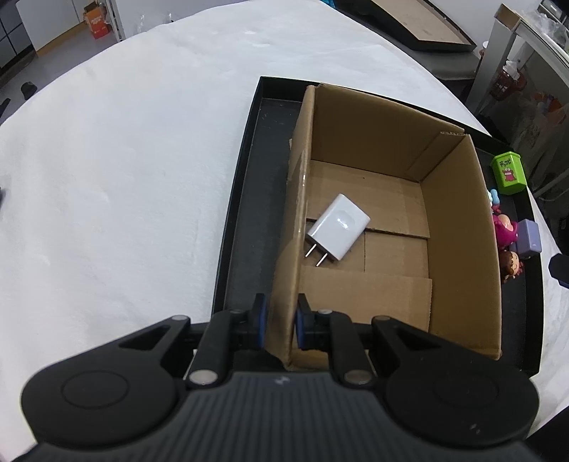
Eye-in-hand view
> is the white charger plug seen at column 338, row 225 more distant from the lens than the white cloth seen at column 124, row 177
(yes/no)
no
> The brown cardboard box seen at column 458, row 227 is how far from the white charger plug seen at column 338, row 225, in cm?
10.4 centimetres
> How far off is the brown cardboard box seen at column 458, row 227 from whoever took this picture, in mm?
182 millimetres
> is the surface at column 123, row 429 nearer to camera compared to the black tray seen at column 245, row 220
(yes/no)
yes
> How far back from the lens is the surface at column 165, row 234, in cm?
22.9 centimetres
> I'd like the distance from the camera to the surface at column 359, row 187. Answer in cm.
24.3 centimetres
